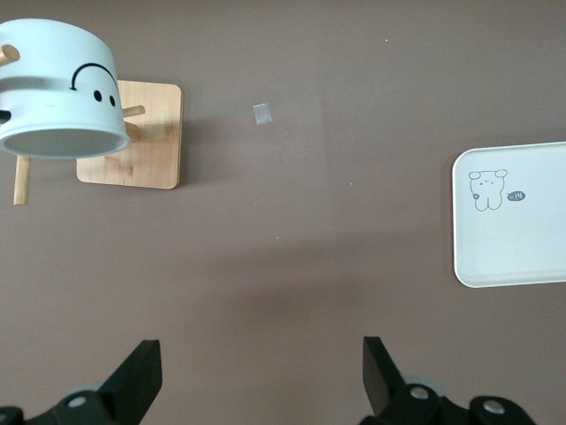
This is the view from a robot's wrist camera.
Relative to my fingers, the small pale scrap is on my left.
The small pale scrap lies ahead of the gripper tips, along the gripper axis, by 38.2 centimeters.
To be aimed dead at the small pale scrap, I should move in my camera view up.
